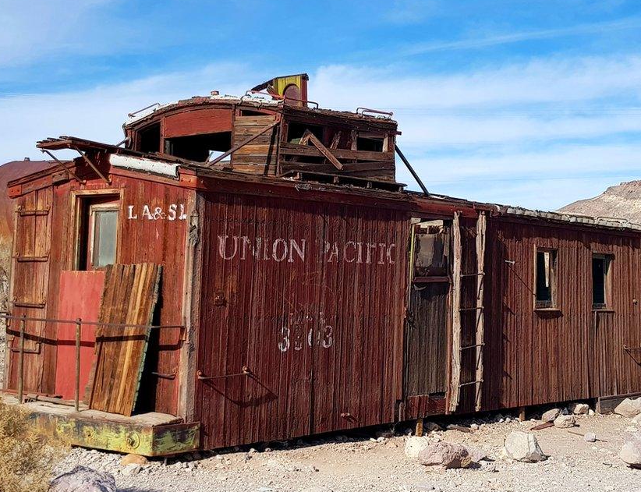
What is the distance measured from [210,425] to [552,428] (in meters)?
6.93

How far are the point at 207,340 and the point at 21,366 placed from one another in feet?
9.56

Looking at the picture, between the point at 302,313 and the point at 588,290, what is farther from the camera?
the point at 588,290

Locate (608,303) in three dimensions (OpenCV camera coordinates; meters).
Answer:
(5.76, 1.15, 16.09)

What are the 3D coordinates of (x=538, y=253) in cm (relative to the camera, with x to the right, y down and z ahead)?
(400, 13, 1477)

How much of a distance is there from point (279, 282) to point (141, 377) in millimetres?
2123

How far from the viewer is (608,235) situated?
16.2m

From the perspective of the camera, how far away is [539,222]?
1457cm

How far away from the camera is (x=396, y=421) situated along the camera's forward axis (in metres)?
11.9

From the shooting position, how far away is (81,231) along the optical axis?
11.1 m

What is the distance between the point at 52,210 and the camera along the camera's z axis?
11.4m

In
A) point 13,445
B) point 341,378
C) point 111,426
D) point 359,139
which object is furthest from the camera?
point 359,139

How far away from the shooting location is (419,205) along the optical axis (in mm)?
12362

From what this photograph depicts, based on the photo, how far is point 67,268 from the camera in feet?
36.3

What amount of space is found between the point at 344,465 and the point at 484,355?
163 inches

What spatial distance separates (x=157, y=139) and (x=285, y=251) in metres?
4.68

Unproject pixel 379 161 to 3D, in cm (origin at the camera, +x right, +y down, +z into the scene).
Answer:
(97, -140, 1323)

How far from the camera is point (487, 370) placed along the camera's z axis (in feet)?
44.5

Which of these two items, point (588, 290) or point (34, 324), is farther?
point (588, 290)

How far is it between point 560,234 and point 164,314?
8311 mm

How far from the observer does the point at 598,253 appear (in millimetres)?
15972

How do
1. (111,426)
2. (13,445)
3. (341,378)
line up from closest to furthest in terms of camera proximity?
(13,445) → (111,426) → (341,378)

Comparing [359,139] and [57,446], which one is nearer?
[57,446]
